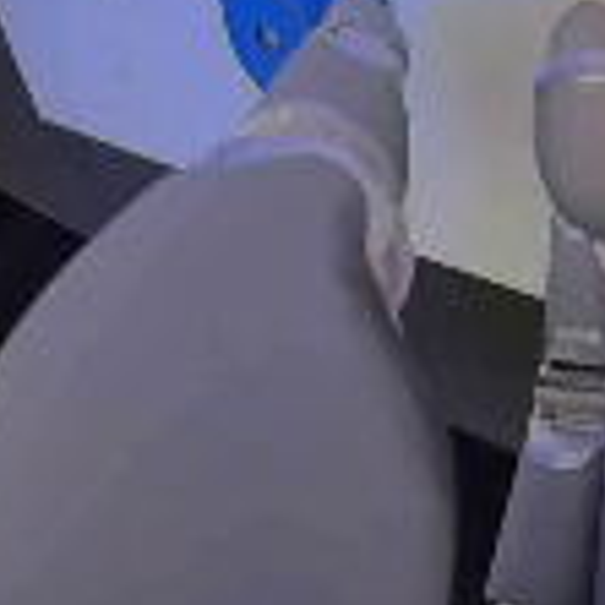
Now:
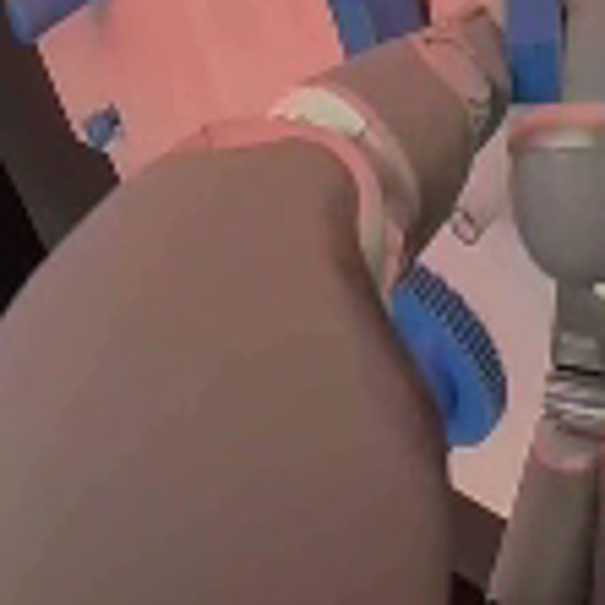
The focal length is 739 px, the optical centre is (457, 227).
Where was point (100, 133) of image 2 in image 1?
out of view
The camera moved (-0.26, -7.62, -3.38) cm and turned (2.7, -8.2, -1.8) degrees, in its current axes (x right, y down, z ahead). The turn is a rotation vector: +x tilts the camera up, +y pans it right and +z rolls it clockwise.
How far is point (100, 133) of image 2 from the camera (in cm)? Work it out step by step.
Match in image 1: out of view, so can't triangulate
Estimated depth ≈ 30.2 cm
